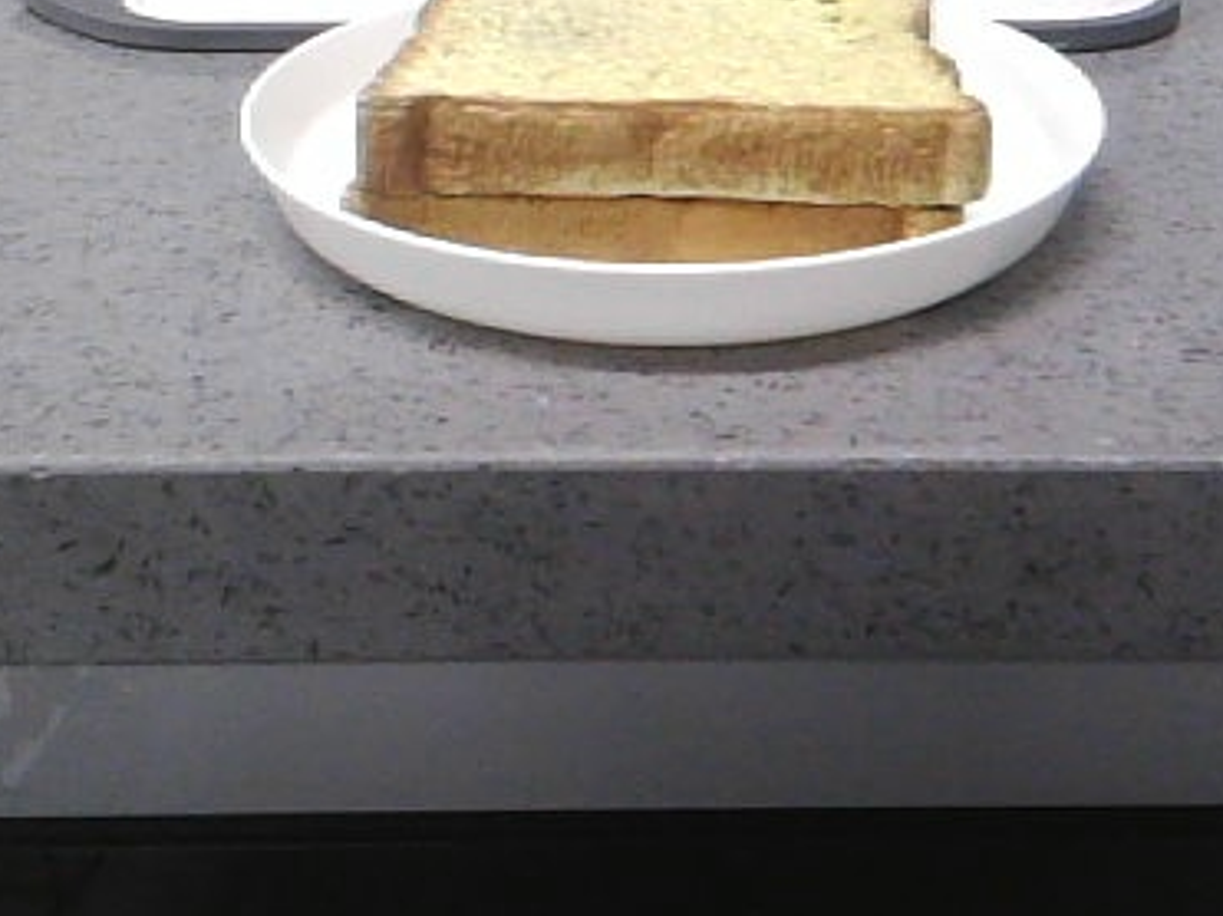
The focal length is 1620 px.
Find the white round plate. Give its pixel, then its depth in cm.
(311, 107), 37.8 cm
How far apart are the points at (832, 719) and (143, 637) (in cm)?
12.5
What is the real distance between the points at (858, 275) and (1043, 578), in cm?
5.9
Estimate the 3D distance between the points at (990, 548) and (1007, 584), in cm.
0.8
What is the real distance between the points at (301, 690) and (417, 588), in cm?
4.8
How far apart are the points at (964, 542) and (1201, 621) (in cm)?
4.4
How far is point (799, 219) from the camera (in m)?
0.297
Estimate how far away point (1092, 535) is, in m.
0.264
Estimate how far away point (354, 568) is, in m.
0.266
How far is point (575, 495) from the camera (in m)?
0.262
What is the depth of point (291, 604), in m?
0.269
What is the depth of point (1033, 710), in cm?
30.4
